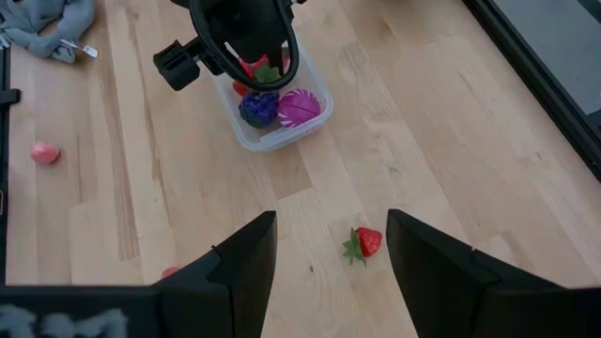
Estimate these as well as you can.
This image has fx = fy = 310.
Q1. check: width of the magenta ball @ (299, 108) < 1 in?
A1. no

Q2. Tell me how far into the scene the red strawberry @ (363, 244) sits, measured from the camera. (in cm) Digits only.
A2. 32.3

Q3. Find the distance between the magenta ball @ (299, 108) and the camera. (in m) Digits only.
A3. 0.367

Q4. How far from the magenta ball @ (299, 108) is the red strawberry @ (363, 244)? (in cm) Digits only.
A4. 17.4

